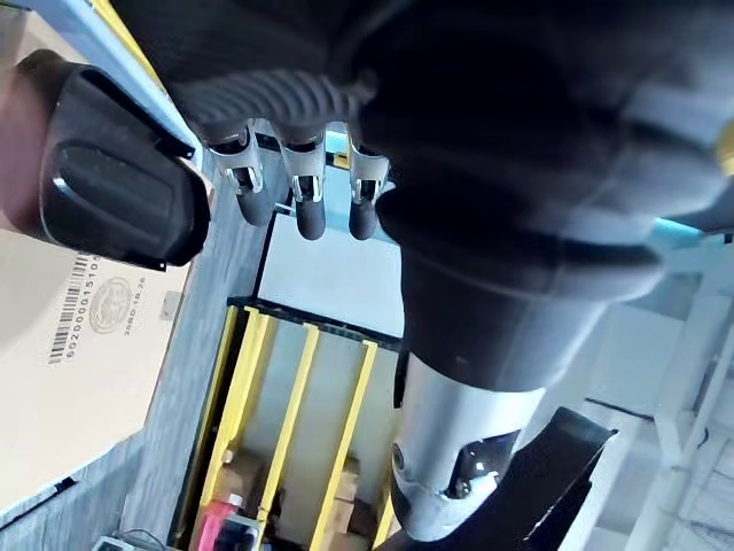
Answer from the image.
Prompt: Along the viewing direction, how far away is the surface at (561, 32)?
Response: about 1.7 inches

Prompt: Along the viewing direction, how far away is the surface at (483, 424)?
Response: about 3.5 inches

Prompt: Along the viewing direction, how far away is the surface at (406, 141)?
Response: about 2.5 inches

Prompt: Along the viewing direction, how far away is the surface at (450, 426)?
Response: about 3.6 inches

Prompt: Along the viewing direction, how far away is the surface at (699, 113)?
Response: about 1.8 inches

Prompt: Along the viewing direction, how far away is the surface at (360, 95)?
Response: about 2.7 inches

